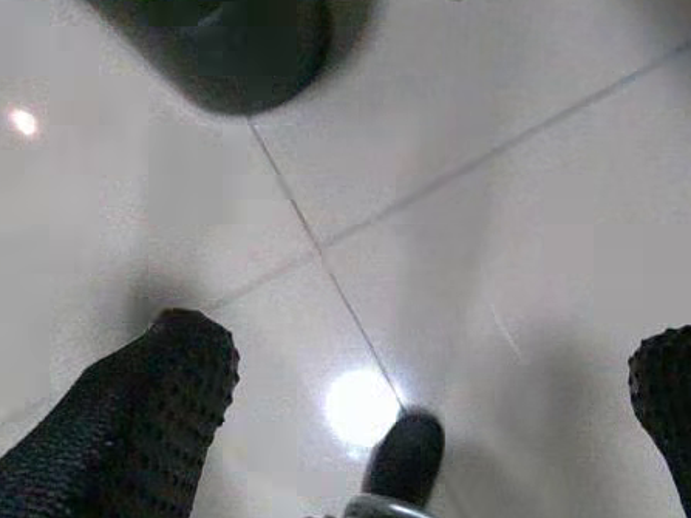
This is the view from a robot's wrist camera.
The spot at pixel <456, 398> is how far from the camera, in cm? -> 61.8cm
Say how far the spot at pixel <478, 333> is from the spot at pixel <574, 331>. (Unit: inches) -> 3.8in
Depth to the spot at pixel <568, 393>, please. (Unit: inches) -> 23.6in
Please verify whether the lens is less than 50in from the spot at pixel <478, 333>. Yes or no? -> yes
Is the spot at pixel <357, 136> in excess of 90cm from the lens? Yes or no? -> no
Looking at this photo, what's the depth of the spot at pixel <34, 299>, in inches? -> 28.2in
